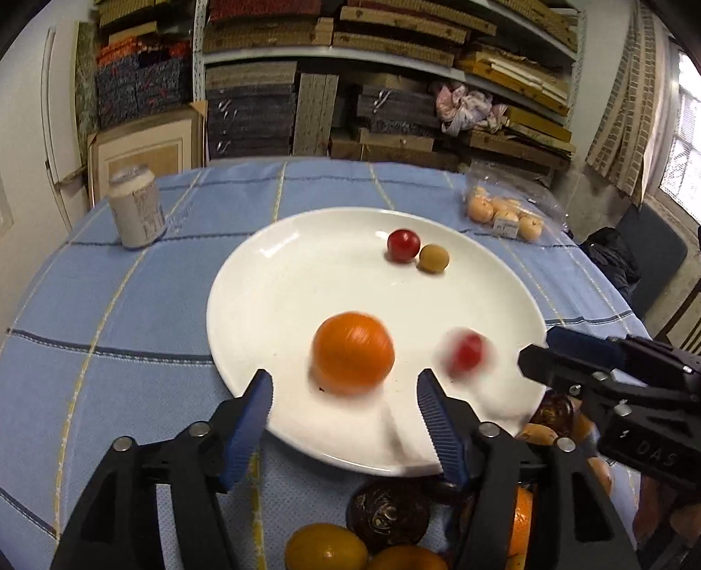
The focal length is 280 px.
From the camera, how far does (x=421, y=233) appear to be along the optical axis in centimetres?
28.9

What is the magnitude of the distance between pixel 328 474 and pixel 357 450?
1.11 inches

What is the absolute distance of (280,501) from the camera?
11.7cm

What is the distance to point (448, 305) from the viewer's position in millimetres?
238

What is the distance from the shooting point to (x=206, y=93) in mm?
888

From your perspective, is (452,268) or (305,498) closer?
(305,498)

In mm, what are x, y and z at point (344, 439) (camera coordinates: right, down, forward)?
(-3, 83, 136)

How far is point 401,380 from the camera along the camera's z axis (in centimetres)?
17.7

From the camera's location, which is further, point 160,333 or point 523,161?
point 523,161

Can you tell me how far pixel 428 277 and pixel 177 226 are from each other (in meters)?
0.307

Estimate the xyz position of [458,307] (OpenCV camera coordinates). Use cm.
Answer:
(9.6, 1.9, 23.7)

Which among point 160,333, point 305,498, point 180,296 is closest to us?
point 305,498

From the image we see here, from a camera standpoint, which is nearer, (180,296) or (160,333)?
(160,333)

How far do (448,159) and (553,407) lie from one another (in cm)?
132.8

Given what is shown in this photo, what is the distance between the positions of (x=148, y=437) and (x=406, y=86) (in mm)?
1423

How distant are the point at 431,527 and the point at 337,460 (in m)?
0.078

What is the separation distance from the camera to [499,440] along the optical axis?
0.066 metres

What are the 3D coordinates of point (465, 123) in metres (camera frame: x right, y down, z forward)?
(0.506, -0.717, 1.019)

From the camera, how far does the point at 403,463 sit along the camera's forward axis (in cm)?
11.3

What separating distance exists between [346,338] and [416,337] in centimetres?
8.6

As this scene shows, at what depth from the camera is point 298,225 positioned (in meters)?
0.263

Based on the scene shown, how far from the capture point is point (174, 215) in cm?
32.6

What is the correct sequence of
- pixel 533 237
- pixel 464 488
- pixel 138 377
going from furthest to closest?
pixel 533 237
pixel 138 377
pixel 464 488
